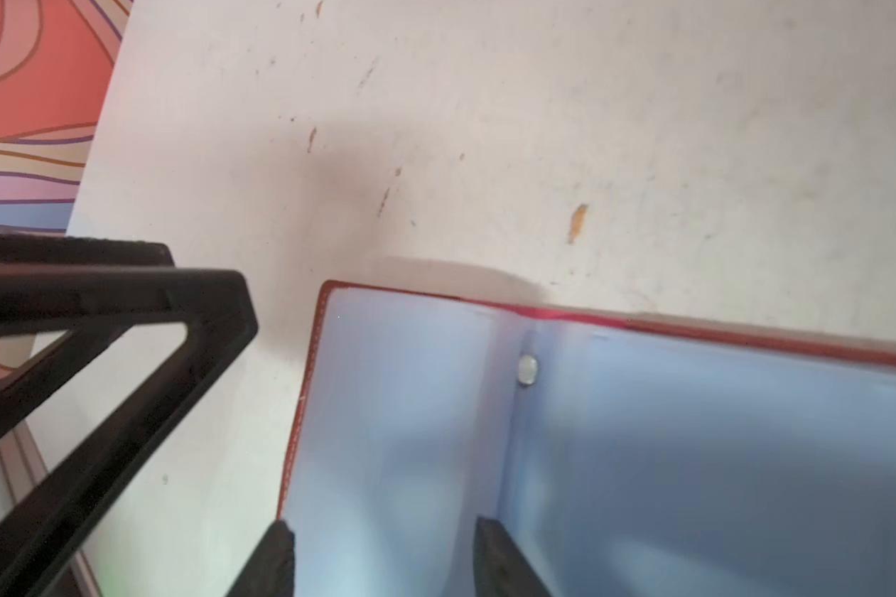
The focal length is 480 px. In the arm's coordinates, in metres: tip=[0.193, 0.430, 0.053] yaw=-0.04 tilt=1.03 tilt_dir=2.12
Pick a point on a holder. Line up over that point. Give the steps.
Holder: pixel (719, 475)
Spot straight below the gripper: (419, 534)
Gap right in the picture ≈ 0.057 m
Gap up in the picture ≈ 0.012 m
Picture right, in the arm's axes = (cos(yaw), sin(yaw)) = (cos(-0.04), sin(-0.04)) = (0.999, -0.040)
Picture up, in the arm's axes = (-sin(yaw), cos(yaw)) = (0.040, 0.999)
Move = gap right * picture right + gap up * picture up = 0.057 * (0.999, -0.040) + 0.012 * (0.040, 0.999) = (0.057, 0.010) m
Goal = tip + move = (0.193, 0.430) + (0.057, 0.010) = (0.250, 0.440) m
Distance to move = sqrt(0.057^2 + 0.010^2) = 0.058 m
Lined up before the move (within 0.02 m)? 0.058 >= 0.02, so no
